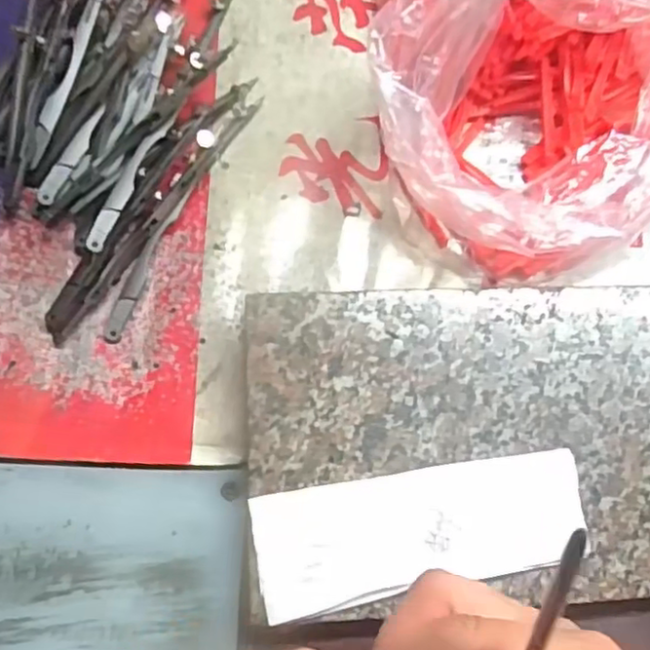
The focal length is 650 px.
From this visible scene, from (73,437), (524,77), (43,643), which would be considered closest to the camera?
(43,643)

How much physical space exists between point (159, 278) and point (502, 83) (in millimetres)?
181

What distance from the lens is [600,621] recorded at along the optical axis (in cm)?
25.6

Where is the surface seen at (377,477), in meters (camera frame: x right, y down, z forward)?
(0.022, 0.062, 0.252)

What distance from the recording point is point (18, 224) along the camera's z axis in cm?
30.7

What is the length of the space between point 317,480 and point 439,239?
0.420ft

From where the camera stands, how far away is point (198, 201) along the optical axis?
311 mm

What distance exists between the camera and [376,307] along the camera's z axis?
27.4cm

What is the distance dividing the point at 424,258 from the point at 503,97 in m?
0.087

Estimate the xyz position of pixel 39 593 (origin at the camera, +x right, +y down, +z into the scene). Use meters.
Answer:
(-0.113, 0.109, 0.254)

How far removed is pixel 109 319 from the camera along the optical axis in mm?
293

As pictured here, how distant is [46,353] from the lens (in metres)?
0.289

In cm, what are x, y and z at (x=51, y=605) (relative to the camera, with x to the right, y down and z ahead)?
(-10.9, 11.4, 25.3)

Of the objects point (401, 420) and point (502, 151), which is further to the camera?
point (502, 151)

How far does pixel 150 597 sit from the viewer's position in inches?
10.03

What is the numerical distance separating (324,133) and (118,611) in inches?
9.06

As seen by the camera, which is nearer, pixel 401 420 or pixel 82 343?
pixel 401 420

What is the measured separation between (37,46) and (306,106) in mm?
116

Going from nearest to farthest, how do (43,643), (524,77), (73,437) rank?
(43,643)
(73,437)
(524,77)

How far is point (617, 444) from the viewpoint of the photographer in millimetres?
256

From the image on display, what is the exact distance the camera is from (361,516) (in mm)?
246

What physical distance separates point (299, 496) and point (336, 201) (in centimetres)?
13.9

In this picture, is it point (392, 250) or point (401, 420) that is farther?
point (392, 250)
